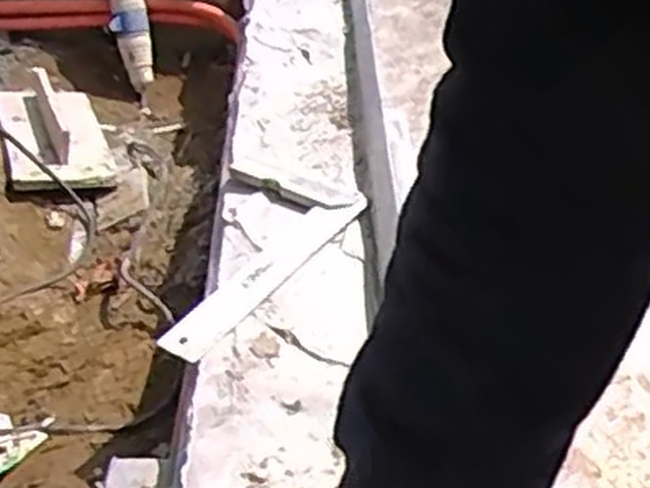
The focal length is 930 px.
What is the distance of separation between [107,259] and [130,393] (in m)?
0.235

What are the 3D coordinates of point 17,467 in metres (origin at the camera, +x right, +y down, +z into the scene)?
(-0.264, 0.191, 0.797)

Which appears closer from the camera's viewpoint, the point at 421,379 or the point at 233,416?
the point at 421,379

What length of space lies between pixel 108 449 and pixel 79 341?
0.175m

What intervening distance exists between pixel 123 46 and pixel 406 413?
49.55 inches

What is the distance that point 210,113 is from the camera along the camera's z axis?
137.0 centimetres

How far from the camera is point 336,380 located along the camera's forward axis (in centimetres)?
69.9

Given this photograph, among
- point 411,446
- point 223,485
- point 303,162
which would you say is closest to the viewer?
point 411,446

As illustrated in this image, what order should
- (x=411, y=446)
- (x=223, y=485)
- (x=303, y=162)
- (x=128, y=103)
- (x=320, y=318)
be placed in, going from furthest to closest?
1. (x=128, y=103)
2. (x=303, y=162)
3. (x=320, y=318)
4. (x=223, y=485)
5. (x=411, y=446)

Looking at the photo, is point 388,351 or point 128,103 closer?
point 388,351

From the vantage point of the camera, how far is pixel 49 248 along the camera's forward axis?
3.521 ft

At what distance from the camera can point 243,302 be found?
776mm

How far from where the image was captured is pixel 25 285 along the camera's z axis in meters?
1.020

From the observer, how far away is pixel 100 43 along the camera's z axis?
4.972 ft

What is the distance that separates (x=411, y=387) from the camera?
0.297 m

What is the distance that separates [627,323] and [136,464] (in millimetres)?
475

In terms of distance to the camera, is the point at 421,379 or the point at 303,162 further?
the point at 303,162

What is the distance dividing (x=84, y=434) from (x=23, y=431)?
0.212 feet

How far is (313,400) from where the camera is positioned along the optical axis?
2.253 feet

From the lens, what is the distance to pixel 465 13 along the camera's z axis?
11.91 inches

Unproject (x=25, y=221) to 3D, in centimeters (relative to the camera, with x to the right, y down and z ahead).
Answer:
(-35.8, -2.6, 110.1)

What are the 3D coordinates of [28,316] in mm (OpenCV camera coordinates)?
(-316, 78, 985)

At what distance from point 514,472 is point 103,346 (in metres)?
0.687
